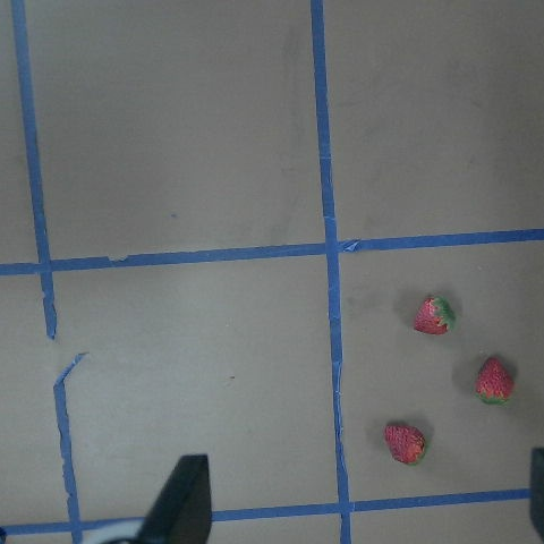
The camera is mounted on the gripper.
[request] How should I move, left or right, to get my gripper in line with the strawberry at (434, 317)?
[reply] Right for the strawberry at (434, 317).
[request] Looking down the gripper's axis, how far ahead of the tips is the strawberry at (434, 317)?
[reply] About 0.275 meters, forward only.
